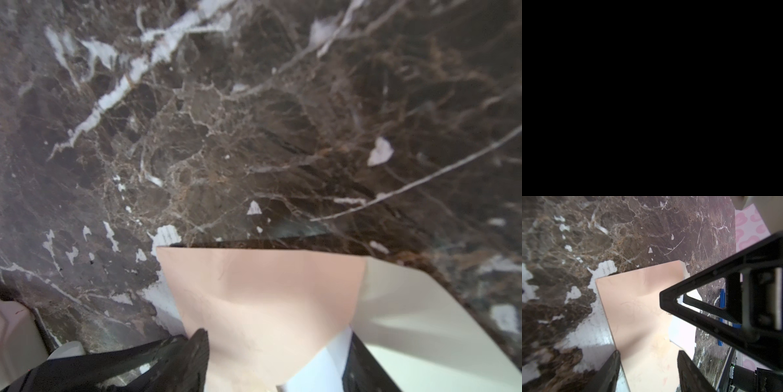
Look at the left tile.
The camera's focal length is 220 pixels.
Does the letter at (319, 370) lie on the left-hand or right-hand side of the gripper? Right for the letter at (319, 370).
